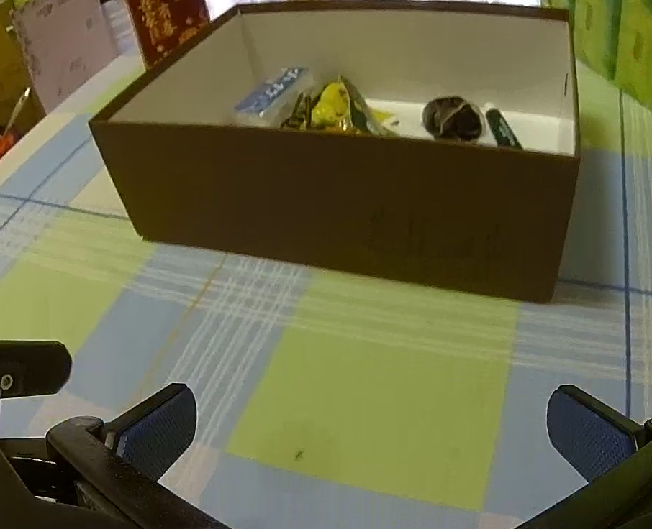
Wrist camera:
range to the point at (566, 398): 4.6 in
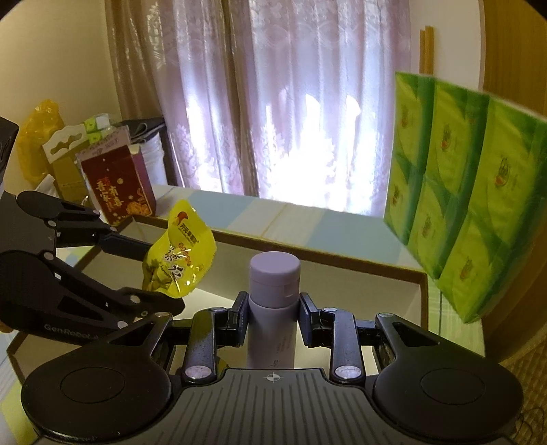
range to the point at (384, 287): 8.1 in
